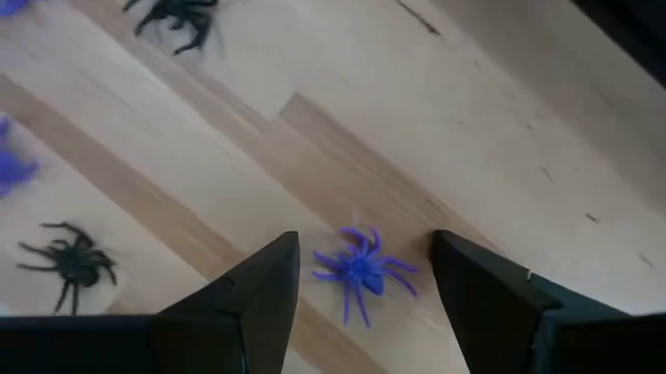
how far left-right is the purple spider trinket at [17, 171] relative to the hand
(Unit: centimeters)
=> left: 12.1
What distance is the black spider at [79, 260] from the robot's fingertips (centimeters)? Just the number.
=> 10.3
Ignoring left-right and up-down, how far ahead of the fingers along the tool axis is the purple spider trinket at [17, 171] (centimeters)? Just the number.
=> 1.3
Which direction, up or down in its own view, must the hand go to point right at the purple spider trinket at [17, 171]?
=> up
